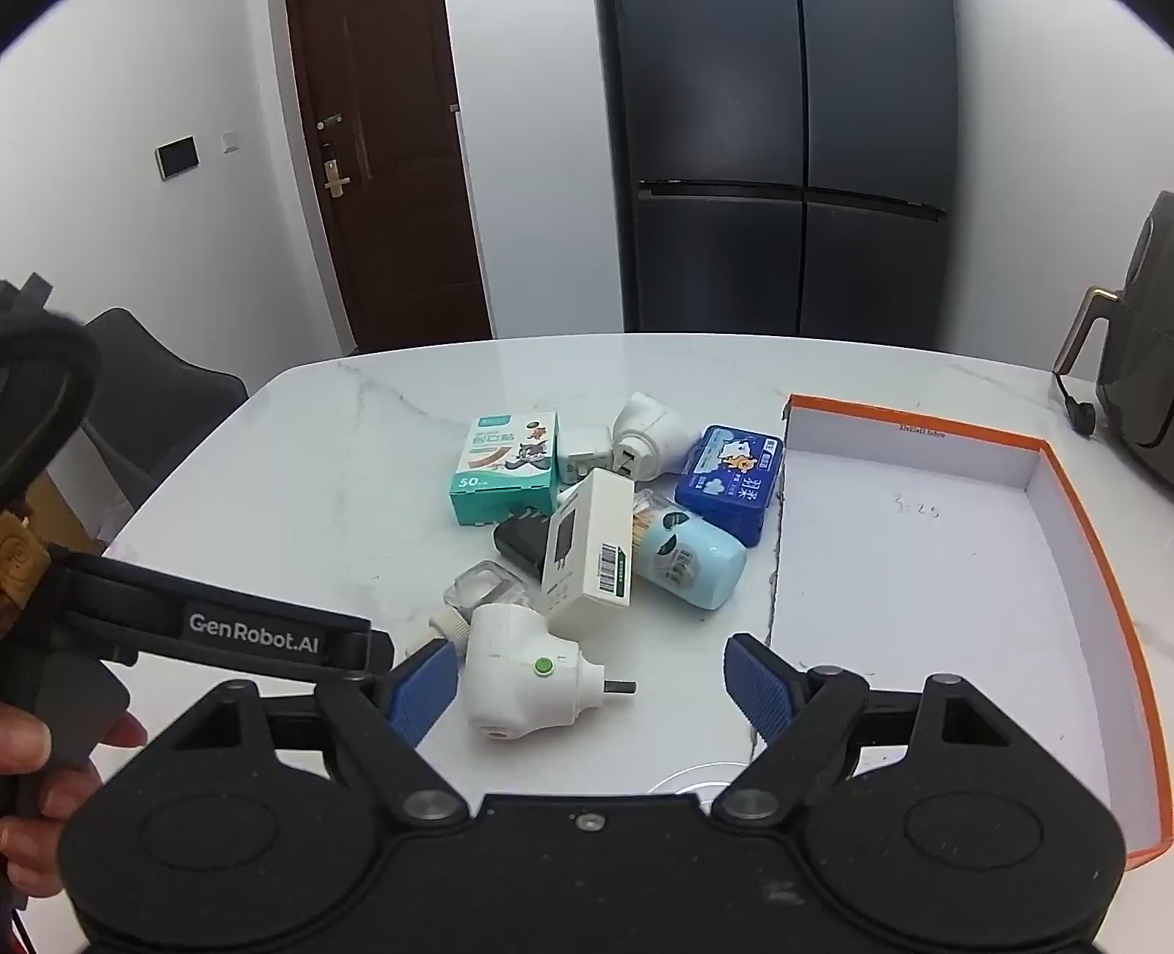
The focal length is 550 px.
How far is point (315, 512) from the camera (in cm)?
40.6
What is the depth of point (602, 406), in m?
0.484
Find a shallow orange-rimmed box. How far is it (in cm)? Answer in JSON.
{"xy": [935, 544], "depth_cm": 31.4}
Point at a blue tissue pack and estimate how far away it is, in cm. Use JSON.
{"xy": [731, 468], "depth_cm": 34.7}
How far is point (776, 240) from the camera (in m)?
1.131
